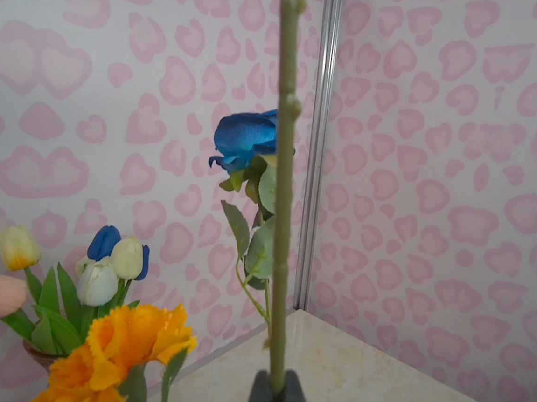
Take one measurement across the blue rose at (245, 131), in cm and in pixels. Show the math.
True span ≈ 3.6 cm
Edges: (244, 113), (249, 163)
Apparent span = √((249 − 244)² + (163 − 113)²) = 50 px
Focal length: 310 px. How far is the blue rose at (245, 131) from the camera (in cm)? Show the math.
Distance = focal length × true span ÷ apparent span = 310 × 3.6 ÷ 50 = 22.3 cm
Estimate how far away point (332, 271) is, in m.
0.88
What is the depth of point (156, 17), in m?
0.48
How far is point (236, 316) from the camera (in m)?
0.74
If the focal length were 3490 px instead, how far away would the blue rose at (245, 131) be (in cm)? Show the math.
Distance = focal length × true span ÷ apparent span = 3490 × 3.6 ÷ 50 = 251.3 cm
